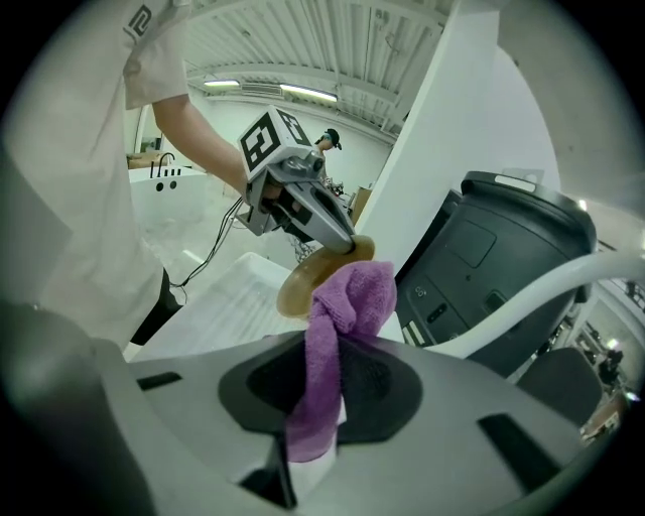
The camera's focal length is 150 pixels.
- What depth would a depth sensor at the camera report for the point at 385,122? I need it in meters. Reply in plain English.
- I'd say 2.18 m.
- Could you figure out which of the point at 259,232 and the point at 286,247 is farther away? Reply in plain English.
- My answer is the point at 286,247.
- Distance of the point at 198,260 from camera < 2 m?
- Yes
